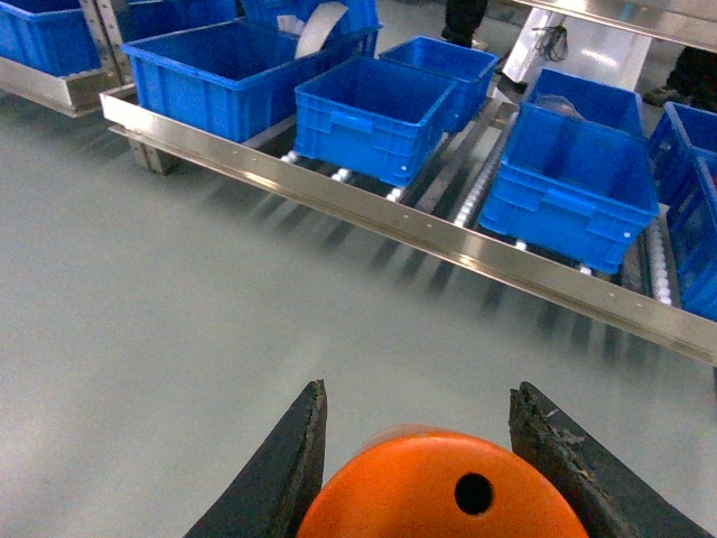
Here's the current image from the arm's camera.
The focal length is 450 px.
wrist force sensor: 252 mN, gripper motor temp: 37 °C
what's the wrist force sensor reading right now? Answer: the wrist force sensor reads 252 mN.
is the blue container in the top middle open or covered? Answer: open
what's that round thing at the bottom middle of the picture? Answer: an orange dome with a dark hole
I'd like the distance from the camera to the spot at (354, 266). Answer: ~140.3 cm
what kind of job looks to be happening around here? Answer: moving bins on a conveyor
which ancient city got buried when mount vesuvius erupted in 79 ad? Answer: pompeii
